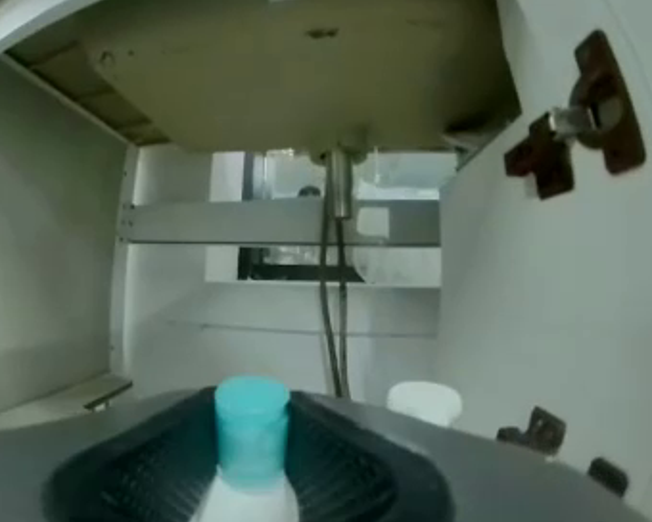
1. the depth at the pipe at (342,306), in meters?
0.482 meters
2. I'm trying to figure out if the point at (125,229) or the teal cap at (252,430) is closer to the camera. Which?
The teal cap at (252,430)
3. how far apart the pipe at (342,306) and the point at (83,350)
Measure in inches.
19.6 inches
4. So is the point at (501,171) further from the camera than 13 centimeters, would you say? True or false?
True
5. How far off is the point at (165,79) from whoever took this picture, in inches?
9.3 inches
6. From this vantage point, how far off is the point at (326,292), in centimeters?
50.6 centimeters
